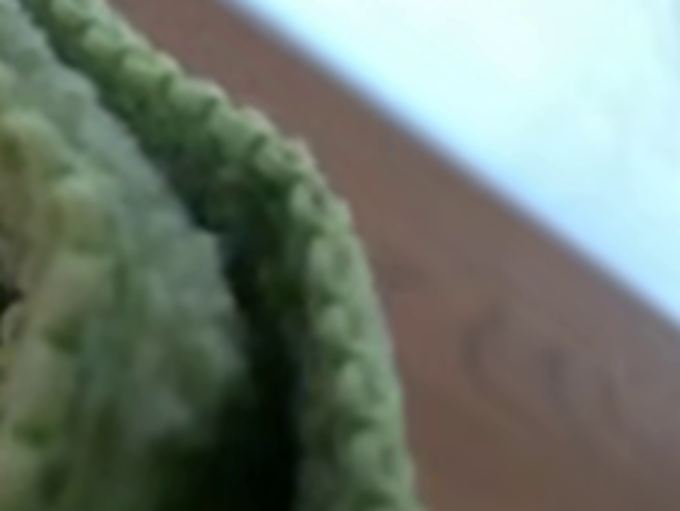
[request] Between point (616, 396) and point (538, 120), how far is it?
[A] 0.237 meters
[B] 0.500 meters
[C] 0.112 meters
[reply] A
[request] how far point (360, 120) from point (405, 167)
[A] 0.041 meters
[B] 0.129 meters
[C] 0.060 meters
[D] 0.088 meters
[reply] A
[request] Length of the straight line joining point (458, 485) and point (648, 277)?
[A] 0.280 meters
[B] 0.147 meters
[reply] A
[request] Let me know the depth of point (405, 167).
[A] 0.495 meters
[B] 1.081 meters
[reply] A
